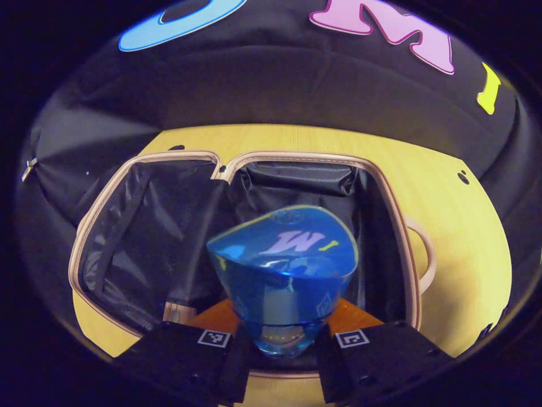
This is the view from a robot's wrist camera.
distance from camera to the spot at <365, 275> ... 19.5 centimetres
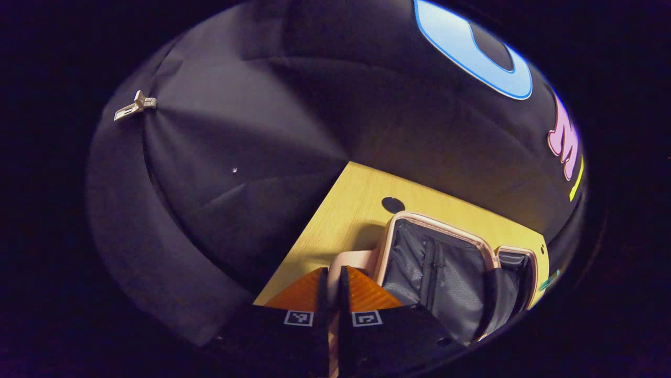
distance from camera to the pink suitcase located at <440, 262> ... 15.3 centimetres
